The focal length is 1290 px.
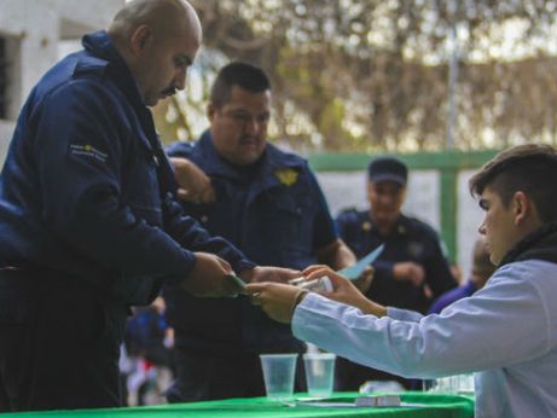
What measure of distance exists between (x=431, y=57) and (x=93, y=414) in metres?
12.3

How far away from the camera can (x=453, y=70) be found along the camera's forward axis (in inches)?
566

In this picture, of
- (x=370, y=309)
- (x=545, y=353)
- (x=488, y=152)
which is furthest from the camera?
(x=488, y=152)

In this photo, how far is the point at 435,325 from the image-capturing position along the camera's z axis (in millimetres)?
3131

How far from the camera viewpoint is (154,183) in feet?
12.6

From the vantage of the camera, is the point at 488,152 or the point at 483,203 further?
the point at 488,152

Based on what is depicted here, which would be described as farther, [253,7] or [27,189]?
[253,7]

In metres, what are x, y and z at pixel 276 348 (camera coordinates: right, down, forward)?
(-0.01, 0.55, 5.07)

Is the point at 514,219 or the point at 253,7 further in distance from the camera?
the point at 253,7

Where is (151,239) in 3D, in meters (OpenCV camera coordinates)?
(-0.35, 0.08, 3.50)

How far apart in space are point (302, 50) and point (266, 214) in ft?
31.8

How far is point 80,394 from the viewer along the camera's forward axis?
3.48m

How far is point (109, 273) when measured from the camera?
3592 millimetres

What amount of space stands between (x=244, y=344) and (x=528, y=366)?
2.00 metres

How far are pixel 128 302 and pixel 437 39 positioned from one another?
1132 centimetres

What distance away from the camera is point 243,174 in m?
5.35

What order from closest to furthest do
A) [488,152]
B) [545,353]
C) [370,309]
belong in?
[545,353] → [370,309] → [488,152]

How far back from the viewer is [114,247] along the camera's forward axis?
11.2ft

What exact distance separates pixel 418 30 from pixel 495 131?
1.52 meters

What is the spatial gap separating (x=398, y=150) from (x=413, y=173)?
0.79 metres

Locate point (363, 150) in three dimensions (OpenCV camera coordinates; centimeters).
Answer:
(94, -65, 1430)

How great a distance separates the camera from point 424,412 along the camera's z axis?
3252mm

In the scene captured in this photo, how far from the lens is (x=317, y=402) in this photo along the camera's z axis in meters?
3.38
